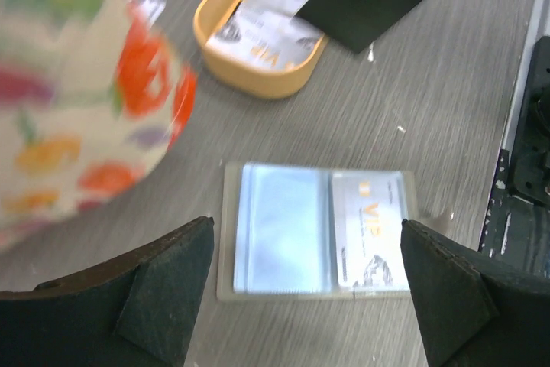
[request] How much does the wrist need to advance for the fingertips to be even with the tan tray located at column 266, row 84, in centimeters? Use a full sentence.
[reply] The forward offset of the tan tray located at column 266, row 84 from the gripper's fingertips along the tool axis is 15.2 centimeters.
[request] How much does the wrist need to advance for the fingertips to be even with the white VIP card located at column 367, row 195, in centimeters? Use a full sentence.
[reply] The forward offset of the white VIP card located at column 367, row 195 from the gripper's fingertips along the tool axis is 8.3 centimeters.
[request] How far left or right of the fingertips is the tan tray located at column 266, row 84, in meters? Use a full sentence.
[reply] The left/right gap between the gripper fingers and the tan tray located at column 266, row 84 measures 0.035 meters to the left.
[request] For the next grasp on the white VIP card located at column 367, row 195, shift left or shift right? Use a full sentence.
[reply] Measured against the claw, the white VIP card located at column 367, row 195 lies right.
